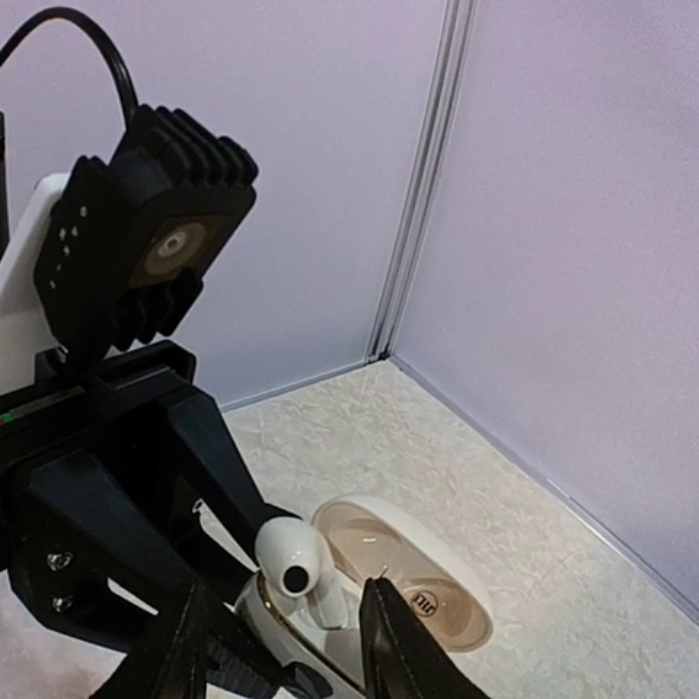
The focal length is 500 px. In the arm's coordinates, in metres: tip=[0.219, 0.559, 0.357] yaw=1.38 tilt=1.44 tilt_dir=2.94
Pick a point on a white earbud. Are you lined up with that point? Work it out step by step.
White earbud: at (293, 552)
Where the gripper would land if lowered straight down: (279, 615)
Offset right in the picture ≈ 0.002 m
Offset up in the picture ≈ 0.011 m
Picture right, in the arm's axes = (cos(yaw), sin(yaw)) = (cos(1.38), sin(1.38)) = (0.190, 0.982)
Picture up, in the arm's axes = (-sin(yaw), cos(yaw)) = (-0.982, 0.190)
Move = offset right × picture right + offset up × picture up = 0.002 × (0.190, 0.982) + 0.011 × (-0.982, 0.190) = (-0.010, 0.004) m
Goal = tip + move = (0.219, 0.559) + (-0.010, 0.004) = (0.209, 0.563) m
Length of the move = √((-0.010)² + 0.004²) = 0.011 m
Lined up (within 0.02 m)? 0.011 < 0.02, so yes
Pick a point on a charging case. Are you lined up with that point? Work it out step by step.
Charging case: at (377, 539)
Where the gripper would land if lowered straight down: (279, 615)
Offset right in the picture ≈ 0.022 m
Offset up in the picture ≈ 0.018 m
Picture right, in the arm's axes = (cos(yaw), sin(yaw)) = (cos(1.38), sin(1.38)) = (0.190, 0.982)
Picture up, in the arm's axes = (-sin(yaw), cos(yaw)) = (-0.982, 0.190)
Move = offset right × picture right + offset up × picture up = 0.022 × (0.190, 0.982) + 0.018 × (-0.982, 0.190) = (-0.013, 0.025) m
Goal = tip + move = (0.219, 0.559) + (-0.013, 0.025) = (0.206, 0.584) m
Length of the move = √((-0.013)² + 0.025²) = 0.028 m
Lined up (within 0.02 m)? 0.028 ≥ 0.02, so no
